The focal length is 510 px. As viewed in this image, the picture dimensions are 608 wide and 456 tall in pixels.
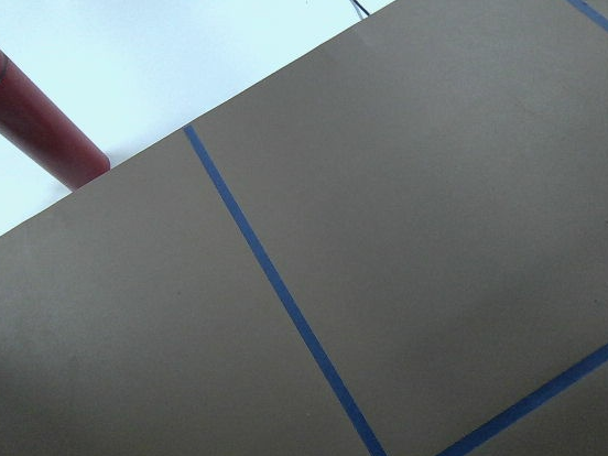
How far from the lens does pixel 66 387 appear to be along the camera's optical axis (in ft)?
1.470

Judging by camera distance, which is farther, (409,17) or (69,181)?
(69,181)

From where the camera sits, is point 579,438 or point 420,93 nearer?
point 579,438

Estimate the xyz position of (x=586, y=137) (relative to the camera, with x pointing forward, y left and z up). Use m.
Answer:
(0.453, -0.249, 0.080)

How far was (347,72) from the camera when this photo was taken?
535 mm

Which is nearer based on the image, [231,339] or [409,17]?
[231,339]

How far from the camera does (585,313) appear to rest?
1.282 feet

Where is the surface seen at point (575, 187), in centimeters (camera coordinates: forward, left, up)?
(43.5, -23.1, 3.4)

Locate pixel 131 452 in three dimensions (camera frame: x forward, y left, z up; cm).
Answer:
(41.3, 14.0, -18.3)

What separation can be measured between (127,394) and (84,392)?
4.1cm

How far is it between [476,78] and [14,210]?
59.2 centimetres

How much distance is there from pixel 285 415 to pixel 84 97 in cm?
57.1

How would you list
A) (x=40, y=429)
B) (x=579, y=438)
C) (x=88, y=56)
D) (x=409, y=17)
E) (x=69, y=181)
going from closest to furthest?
(x=579, y=438)
(x=40, y=429)
(x=409, y=17)
(x=69, y=181)
(x=88, y=56)

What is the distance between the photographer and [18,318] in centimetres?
48.7

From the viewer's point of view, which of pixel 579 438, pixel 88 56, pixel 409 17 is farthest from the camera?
pixel 88 56

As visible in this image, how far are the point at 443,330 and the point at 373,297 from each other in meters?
0.061

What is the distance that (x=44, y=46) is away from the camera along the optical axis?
2.661ft

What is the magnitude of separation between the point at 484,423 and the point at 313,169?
26.4cm

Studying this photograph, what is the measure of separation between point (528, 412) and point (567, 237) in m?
0.146

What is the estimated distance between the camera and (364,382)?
1.314ft

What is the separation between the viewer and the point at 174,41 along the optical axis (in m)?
0.760

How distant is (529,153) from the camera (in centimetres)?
45.7

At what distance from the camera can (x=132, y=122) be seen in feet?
2.325
